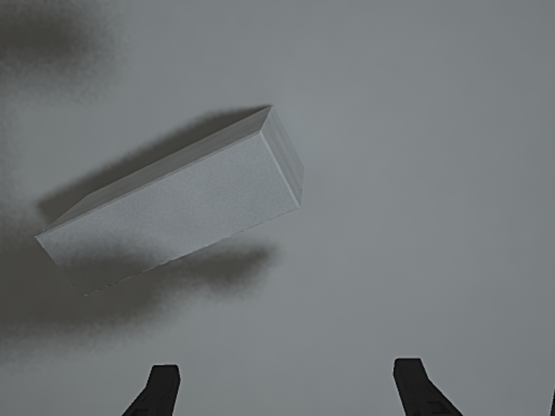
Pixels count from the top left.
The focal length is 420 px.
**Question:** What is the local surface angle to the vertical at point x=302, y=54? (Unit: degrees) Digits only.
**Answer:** 90

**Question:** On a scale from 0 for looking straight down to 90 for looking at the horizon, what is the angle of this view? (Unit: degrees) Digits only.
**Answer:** 25

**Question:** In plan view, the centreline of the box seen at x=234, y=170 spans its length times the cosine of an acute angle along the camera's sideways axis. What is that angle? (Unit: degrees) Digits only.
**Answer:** 26

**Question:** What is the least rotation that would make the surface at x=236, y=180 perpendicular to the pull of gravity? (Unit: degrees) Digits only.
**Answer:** 0

